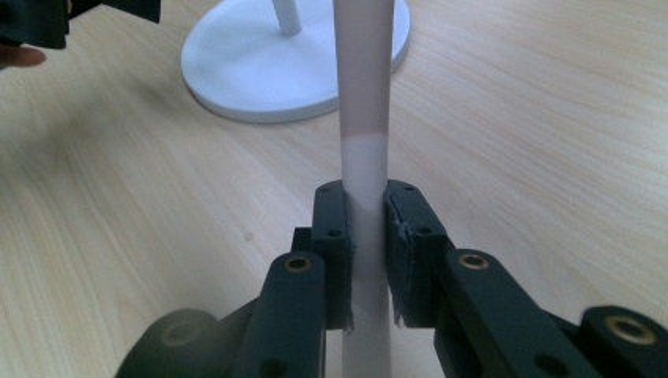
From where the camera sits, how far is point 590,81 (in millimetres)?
238

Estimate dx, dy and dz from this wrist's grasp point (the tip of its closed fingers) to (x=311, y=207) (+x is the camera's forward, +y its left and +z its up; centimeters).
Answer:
(10.3, 2.3, -0.5)

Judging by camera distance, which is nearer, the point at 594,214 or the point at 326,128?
the point at 594,214

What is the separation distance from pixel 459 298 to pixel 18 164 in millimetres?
361

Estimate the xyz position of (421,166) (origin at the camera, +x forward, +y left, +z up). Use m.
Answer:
(0.220, -0.056, 0.014)

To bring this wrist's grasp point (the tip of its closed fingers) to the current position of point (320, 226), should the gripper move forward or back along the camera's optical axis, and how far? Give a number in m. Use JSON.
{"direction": "back", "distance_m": 0.034}

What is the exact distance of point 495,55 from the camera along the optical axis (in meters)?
0.266

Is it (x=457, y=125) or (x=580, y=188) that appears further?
(x=457, y=125)

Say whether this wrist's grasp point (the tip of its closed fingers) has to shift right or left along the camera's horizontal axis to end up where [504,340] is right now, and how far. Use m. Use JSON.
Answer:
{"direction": "right", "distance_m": 0.016}

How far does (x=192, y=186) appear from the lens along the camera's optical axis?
0.239m

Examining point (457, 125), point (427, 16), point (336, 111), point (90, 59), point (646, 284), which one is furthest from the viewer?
point (90, 59)

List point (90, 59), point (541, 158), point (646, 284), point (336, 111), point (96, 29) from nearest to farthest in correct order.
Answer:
point (646, 284) < point (541, 158) < point (336, 111) < point (90, 59) < point (96, 29)

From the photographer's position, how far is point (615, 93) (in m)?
0.228

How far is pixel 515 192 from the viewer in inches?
7.88

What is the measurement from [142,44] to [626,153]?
42.5 cm

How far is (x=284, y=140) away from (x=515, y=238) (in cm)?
16.2

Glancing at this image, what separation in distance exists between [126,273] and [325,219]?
7.22 inches

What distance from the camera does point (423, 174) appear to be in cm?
21.7

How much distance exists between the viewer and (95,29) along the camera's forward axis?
1.292 feet

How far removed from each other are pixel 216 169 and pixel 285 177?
0.054m

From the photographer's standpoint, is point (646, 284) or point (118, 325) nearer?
point (646, 284)

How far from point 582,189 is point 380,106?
17.4 cm

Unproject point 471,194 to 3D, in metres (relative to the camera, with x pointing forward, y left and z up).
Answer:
(0.204, -0.083, -0.004)

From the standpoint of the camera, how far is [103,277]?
0.685ft

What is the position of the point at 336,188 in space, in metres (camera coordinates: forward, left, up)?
(0.096, -0.001, 0.000)

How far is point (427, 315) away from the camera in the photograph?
0.079m

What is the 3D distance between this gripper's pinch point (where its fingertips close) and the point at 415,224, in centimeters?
3.5
